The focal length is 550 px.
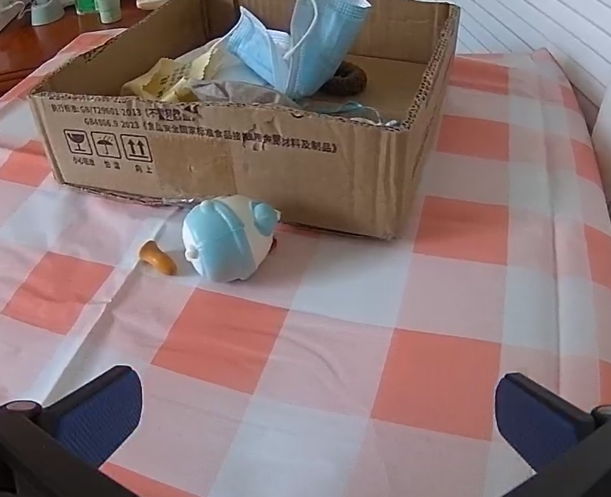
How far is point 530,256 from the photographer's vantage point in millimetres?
308

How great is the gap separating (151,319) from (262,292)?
0.206 feet

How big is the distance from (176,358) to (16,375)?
8.9 cm

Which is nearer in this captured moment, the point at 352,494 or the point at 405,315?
the point at 352,494

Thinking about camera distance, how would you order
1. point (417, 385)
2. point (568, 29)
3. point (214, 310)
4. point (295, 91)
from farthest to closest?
1. point (568, 29)
2. point (295, 91)
3. point (214, 310)
4. point (417, 385)

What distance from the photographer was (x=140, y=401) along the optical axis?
0.136 metres

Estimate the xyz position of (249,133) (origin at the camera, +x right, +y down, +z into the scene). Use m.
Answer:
(-0.031, -0.062, 0.294)

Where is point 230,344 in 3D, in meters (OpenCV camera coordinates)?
(-0.038, 0.048, 0.275)

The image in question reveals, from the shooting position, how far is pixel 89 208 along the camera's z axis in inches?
14.20

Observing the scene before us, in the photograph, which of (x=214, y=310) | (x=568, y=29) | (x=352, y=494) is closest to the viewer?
(x=352, y=494)

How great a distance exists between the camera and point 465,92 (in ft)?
1.506

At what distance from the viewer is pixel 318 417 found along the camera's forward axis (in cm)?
24.1

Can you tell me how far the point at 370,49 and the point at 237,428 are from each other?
37.7cm

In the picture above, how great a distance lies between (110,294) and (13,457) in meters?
0.234

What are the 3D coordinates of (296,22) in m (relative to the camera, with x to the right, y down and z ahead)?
(-0.007, -0.158, 0.364)

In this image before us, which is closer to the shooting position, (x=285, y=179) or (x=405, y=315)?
(x=405, y=315)

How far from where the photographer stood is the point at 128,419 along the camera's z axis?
0.129 meters

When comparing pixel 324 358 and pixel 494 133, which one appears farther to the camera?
pixel 494 133

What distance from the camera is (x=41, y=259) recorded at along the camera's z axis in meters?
0.325

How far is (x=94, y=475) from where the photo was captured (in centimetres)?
7.3

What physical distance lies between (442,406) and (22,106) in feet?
1.515

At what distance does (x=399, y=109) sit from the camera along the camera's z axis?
409 millimetres
